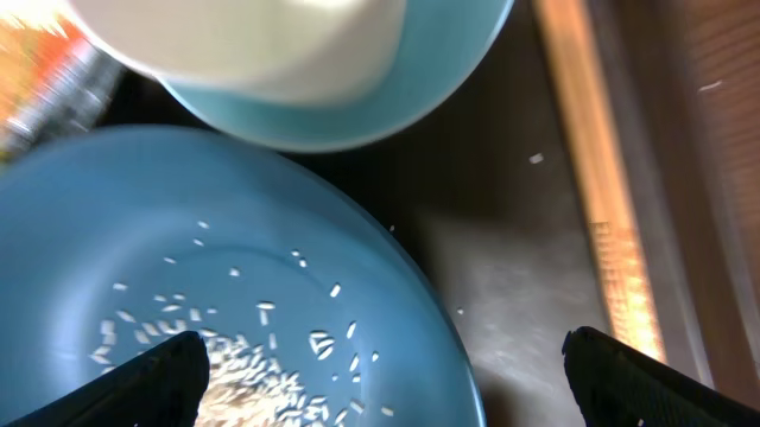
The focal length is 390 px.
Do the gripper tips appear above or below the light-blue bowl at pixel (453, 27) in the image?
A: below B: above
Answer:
A: below
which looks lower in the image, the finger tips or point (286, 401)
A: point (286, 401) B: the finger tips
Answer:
A: point (286, 401)
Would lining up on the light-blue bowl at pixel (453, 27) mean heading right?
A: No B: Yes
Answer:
B: Yes
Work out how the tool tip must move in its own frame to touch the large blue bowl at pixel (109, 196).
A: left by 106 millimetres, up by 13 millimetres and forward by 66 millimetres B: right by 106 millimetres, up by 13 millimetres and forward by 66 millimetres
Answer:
A: left by 106 millimetres, up by 13 millimetres and forward by 66 millimetres
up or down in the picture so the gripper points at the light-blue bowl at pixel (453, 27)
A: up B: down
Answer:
A: up
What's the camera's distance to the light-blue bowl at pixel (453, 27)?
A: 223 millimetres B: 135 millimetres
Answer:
B: 135 millimetres
